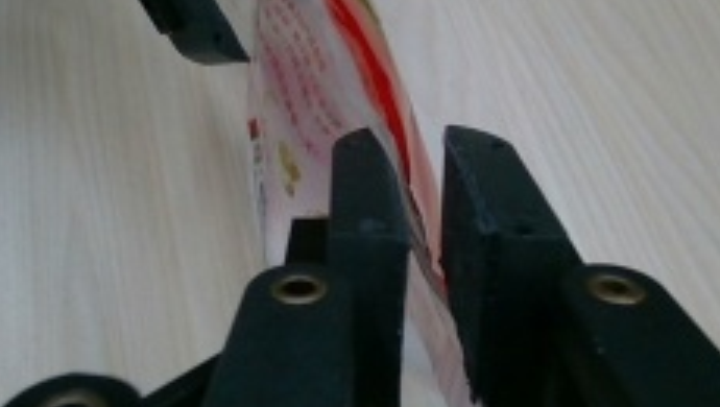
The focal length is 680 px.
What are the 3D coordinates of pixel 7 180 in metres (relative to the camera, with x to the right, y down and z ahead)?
(-0.149, -0.010, 0.287)

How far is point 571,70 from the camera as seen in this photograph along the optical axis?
1.160ft

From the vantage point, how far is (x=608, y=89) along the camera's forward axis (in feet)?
1.159

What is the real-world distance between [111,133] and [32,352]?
0.096 m

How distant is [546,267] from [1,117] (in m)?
0.286

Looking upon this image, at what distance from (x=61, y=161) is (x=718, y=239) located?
30.9 cm

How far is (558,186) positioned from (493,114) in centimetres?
4.7

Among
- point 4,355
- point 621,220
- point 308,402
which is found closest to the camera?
point 308,402

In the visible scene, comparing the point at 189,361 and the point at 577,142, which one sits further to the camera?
the point at 577,142

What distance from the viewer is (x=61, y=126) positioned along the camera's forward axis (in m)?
0.299

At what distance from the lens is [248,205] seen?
0.986ft

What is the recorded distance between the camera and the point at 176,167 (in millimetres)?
301

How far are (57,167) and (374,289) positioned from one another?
252mm

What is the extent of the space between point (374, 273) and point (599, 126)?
11.61 inches

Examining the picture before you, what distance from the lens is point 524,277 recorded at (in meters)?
0.077

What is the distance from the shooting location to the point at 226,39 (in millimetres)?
194

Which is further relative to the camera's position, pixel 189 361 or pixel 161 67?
pixel 161 67

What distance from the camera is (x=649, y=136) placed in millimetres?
347

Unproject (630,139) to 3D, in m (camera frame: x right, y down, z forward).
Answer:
(0.138, -0.033, 0.345)

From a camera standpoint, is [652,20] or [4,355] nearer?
[4,355]

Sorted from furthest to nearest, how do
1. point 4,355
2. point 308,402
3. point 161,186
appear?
point 161,186 → point 4,355 → point 308,402

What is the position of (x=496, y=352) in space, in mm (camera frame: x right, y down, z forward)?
(16, 17, 80)

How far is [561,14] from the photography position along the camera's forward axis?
365 millimetres
